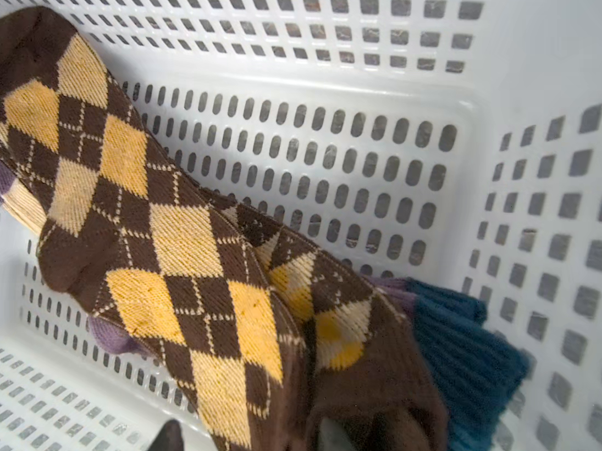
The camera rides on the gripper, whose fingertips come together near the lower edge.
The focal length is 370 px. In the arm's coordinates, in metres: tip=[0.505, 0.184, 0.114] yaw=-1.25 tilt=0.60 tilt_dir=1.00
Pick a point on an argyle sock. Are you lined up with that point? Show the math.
Argyle sock: at (147, 255)
Going straight down, the gripper lands at: (282, 401)
Error right in the image: about -0.070 m
Error up in the image: about 0.041 m
Image right, in the arm's axes = (cos(yaw), sin(yaw)) = (cos(-1.25), sin(-1.25)) = (0.315, -0.949)
Image up, in the arm's axes = (-sin(yaw), cos(yaw)) = (0.949, 0.315)
Move = error right * image right + error up * image up = -0.070 * (0.315, -0.949) + 0.041 * (0.949, 0.315) = (0.017, 0.079) m
Goal = tip + move = (0.505, 0.184) + (0.017, 0.079) = (0.522, 0.263) m
Length of the move = sqrt(0.017^2 + 0.079^2) = 0.081 m
Lined up (within 0.02 m)? 0.081 >= 0.02, so no
